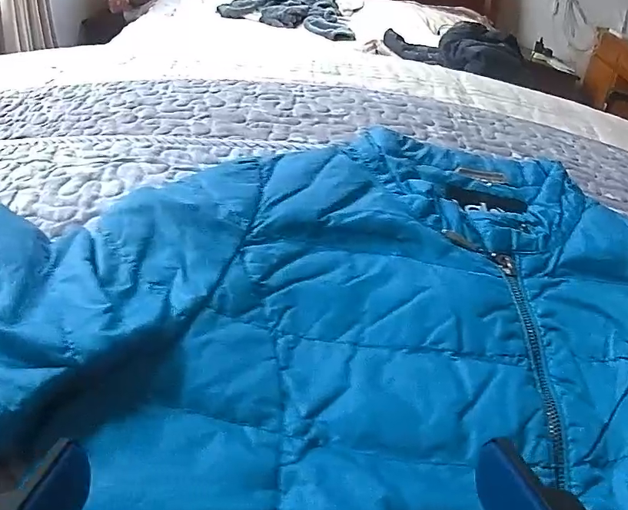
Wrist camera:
[request] Which is more close to camera, the point at x=126, y=454 or the point at x=68, y=265? Reply in plain English.
[reply] That's the point at x=126, y=454.
[request] So how far is the blue puffer jacket at x=358, y=387 from the point at x=277, y=409? Reply in plain English.
[reply] Somewhere around 0.040 metres.
[request] Say which is more distant from the camera: the point at x=407, y=77 or the point at x=277, y=409. Reply in plain English.
[reply] The point at x=407, y=77 is further.
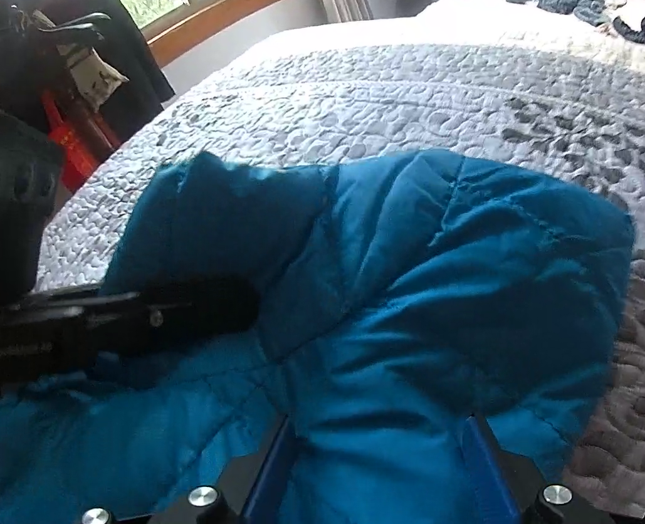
[request] Which is more close to camera, the point at x=220, y=104 or the point at x=505, y=462? Reply in plain English.
[reply] That's the point at x=505, y=462.
[request] So how far is the point at x=387, y=339 from the blue jacket at x=441, y=284? Reply in plain English.
[reply] Somewhere around 0.027 metres.
[request] Say which is more distant from the camera: the point at x=639, y=210 or the blue jacket at x=441, y=284. Reply in plain English.
[reply] The point at x=639, y=210 is further.
